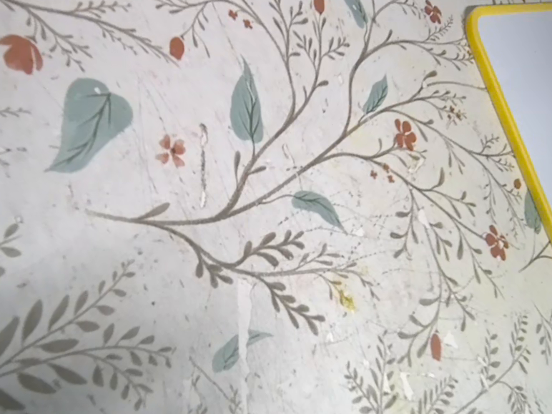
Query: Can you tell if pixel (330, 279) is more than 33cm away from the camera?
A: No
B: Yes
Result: A
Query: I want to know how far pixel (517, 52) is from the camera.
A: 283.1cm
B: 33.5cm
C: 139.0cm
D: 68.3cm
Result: B
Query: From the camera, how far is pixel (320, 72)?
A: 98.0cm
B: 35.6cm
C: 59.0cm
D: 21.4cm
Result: D
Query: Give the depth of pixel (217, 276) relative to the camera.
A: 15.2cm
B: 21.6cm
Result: A
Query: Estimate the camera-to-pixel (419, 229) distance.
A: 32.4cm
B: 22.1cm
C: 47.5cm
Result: B
